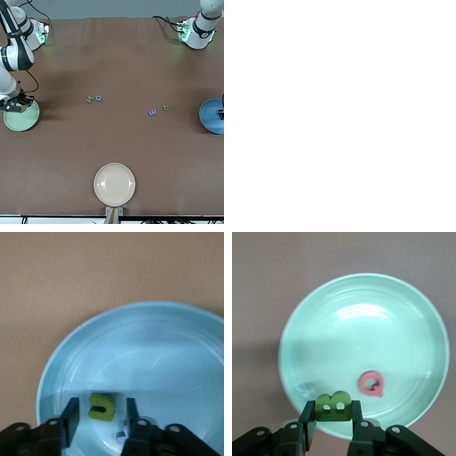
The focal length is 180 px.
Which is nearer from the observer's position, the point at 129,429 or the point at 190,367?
the point at 129,429

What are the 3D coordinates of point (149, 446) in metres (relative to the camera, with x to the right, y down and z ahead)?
(0.019, 0.052, 0.090)

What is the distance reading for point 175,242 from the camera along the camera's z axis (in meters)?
0.148

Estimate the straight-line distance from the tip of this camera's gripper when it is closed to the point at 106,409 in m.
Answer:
0.006

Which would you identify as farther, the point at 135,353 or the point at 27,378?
the point at 27,378

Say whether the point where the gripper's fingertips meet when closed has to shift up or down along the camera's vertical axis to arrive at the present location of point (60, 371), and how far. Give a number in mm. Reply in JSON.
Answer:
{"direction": "up", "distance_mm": 40}

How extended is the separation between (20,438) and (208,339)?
14.9cm

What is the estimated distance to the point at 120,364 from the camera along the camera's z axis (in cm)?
16.5

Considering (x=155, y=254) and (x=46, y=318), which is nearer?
(x=155, y=254)

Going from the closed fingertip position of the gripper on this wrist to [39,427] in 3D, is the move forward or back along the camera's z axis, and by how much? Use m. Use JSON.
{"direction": "back", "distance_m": 0.045}

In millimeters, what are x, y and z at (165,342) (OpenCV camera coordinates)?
(46, -1, 155)

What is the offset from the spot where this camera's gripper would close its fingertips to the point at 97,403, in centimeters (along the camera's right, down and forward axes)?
(-0.5, -0.9, 0.3)

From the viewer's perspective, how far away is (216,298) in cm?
15.1

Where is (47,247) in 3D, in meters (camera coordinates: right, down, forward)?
(-0.057, -0.086, 0.161)

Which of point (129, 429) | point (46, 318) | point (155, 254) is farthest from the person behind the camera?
point (46, 318)

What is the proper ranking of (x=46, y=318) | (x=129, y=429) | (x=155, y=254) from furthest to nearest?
(x=46, y=318)
(x=155, y=254)
(x=129, y=429)

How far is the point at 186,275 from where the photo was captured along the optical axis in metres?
0.151

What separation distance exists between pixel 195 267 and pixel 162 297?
0.035 metres

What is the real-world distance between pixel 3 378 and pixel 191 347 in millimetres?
188

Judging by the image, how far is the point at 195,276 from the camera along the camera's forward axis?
0.150 meters

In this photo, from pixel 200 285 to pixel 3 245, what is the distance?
0.178m

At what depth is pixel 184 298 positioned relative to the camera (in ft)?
0.506

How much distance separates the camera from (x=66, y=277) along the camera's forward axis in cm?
16.3

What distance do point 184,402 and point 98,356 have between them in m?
0.089

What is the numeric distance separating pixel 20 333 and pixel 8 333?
0.043ft

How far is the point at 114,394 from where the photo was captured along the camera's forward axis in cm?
17.1

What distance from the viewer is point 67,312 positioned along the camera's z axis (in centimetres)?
16.8
